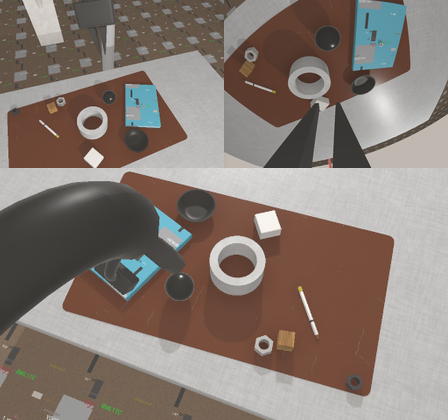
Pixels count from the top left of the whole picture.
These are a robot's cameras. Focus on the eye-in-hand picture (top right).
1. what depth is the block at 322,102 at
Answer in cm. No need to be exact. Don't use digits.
Forty centimetres
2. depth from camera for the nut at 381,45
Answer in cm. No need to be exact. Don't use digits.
Thirty centimetres
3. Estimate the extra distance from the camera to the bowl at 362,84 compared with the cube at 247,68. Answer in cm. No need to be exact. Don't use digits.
Fifteen centimetres
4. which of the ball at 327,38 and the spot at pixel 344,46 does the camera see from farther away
The spot at pixel 344,46
